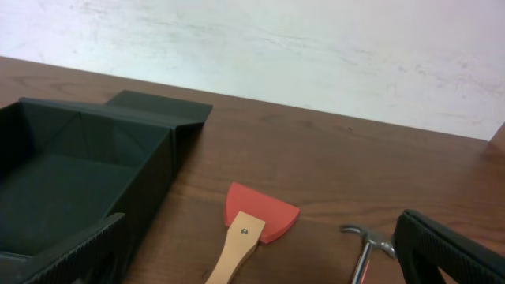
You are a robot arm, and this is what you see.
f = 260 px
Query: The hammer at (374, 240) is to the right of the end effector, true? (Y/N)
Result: Y
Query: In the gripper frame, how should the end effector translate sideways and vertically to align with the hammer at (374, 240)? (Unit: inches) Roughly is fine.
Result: 6 inches right; 7 inches down
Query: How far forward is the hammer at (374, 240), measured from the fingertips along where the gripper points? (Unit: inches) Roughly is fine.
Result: Roughly 6 inches
